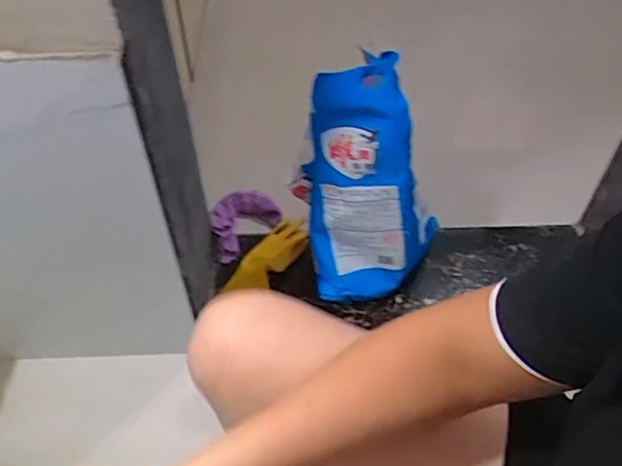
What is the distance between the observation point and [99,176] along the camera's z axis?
734mm

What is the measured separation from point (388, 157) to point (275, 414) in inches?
23.10

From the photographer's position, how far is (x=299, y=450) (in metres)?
0.400

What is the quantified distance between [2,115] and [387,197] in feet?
1.918

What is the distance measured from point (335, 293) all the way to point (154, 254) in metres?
0.401

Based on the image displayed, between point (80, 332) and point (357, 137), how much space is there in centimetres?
61.5

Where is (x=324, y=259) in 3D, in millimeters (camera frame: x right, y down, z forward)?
(28, 53, 1102)

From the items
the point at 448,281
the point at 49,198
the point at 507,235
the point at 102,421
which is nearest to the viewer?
the point at 49,198

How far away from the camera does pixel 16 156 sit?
719mm

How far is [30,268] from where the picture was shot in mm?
903

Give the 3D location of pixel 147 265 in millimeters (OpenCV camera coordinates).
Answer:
(-256, 50, 879)

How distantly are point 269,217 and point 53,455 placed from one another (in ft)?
2.158

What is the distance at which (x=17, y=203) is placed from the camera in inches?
31.00

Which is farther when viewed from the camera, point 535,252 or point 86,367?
point 535,252

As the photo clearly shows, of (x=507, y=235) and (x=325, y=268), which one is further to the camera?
(x=507, y=235)

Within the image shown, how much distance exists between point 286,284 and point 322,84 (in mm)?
434

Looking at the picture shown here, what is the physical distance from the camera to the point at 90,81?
61.8 centimetres

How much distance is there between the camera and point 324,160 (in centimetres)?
96.7

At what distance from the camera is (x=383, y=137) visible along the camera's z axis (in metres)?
0.881

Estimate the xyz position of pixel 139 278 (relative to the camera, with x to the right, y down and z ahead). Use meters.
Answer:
(-0.276, 0.074, 0.909)

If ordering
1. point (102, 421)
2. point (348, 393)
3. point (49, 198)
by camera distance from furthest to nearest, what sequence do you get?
point (102, 421) > point (49, 198) > point (348, 393)

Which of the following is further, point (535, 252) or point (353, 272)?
point (535, 252)

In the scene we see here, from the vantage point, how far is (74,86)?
624 mm
